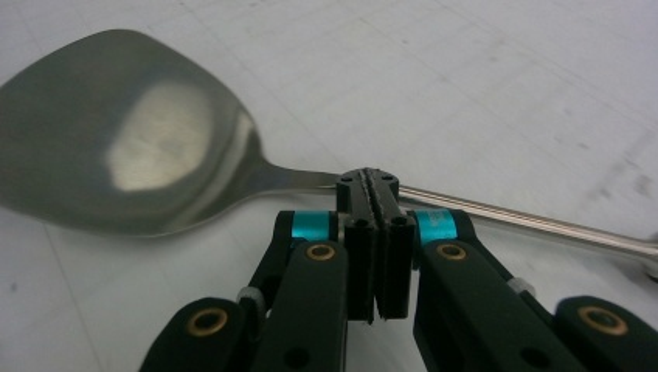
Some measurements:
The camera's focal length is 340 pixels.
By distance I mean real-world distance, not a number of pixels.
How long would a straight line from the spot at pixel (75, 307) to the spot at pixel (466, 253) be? 0.137 m
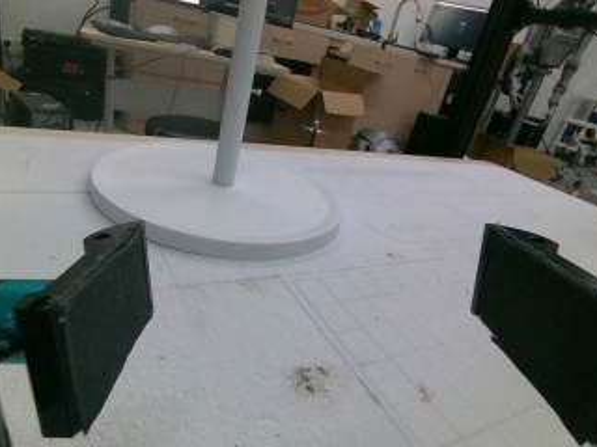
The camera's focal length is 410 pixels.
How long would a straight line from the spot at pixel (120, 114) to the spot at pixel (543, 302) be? 2.149 m
